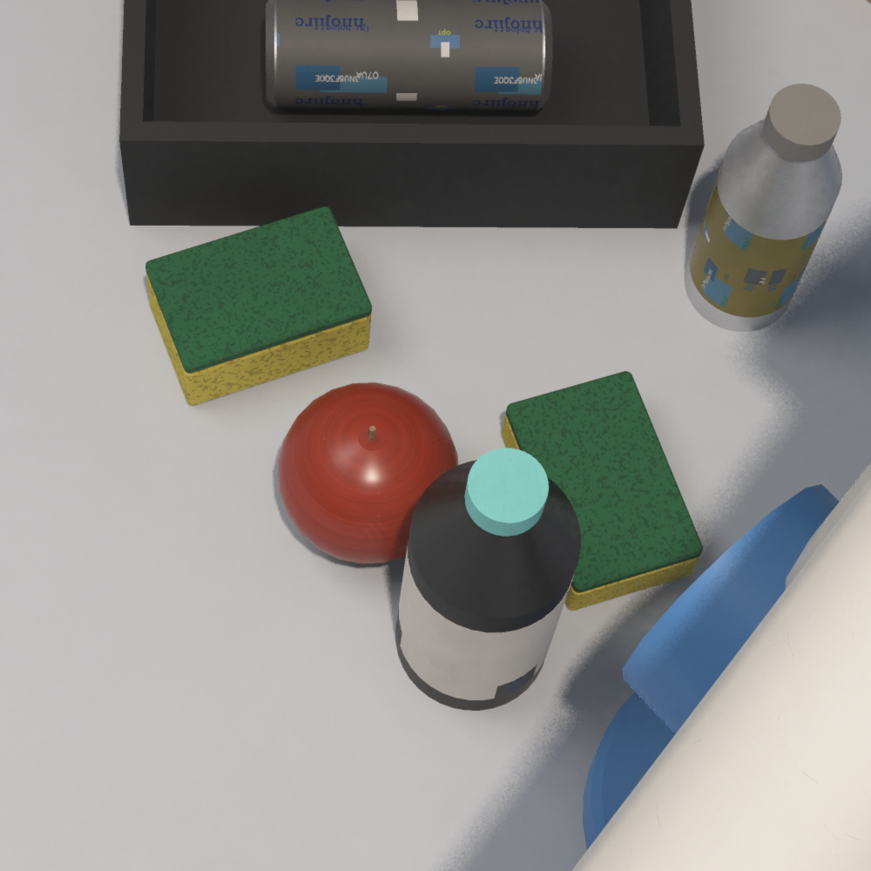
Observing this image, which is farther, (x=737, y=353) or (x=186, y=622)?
(x=737, y=353)

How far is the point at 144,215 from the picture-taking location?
3.406 feet

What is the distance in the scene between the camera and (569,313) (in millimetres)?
1042

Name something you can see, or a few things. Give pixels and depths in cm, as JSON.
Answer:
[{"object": "bottle", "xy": [766, 212], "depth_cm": 94.8}]

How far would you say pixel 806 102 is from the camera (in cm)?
92.3

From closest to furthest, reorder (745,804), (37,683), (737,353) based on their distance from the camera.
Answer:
(745,804) < (37,683) < (737,353)

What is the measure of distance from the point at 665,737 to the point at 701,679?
0.577ft

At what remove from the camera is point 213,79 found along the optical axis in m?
1.079

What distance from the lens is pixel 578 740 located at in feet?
3.138

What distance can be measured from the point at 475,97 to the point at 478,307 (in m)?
0.100

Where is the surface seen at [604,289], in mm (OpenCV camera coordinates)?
(79, -69, 1048)

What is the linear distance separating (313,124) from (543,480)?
247 millimetres

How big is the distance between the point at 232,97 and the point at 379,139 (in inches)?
4.69

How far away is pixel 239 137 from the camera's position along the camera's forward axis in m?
0.983

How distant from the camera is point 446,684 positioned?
0.934 metres

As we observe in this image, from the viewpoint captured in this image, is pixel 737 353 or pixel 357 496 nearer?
pixel 357 496

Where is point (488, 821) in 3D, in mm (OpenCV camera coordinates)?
(22, 163, 939)

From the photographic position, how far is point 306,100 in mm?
1047
